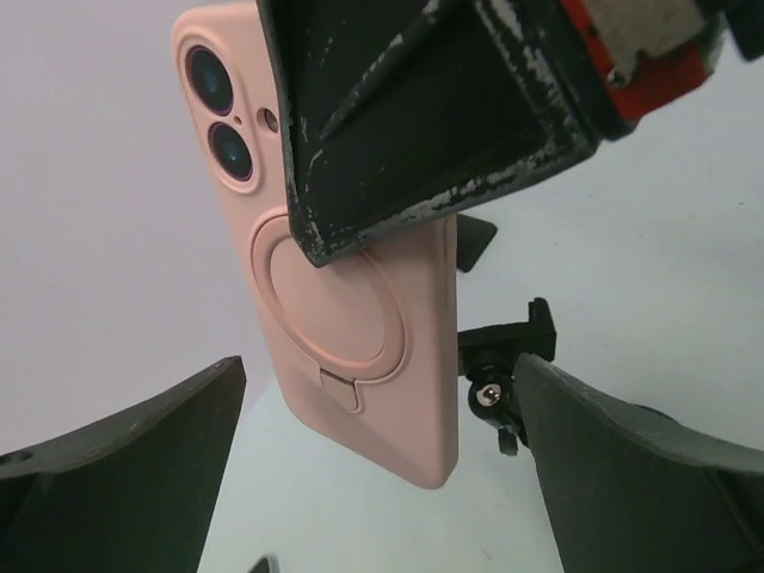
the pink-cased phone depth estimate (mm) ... 132
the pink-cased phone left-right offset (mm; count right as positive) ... -6
